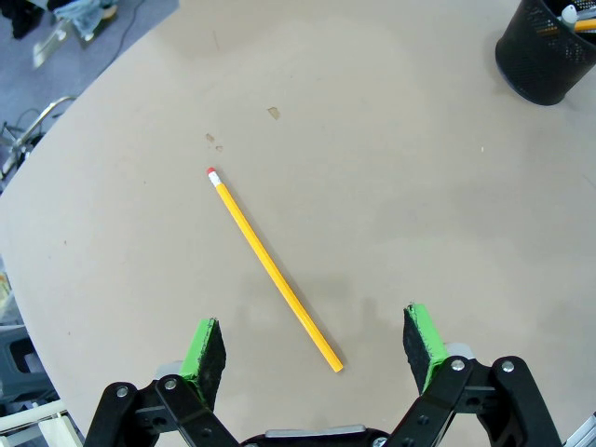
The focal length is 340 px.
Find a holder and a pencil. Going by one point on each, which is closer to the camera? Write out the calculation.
Holder: pixel (548, 52), depth ≈ 16.7 cm
Pencil: pixel (273, 269), depth ≈ 24.6 cm
Compare the depths: 16.7 < 24.6
Closer to the camera: holder
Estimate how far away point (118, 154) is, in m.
0.285
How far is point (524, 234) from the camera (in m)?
0.222
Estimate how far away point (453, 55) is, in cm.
24.5
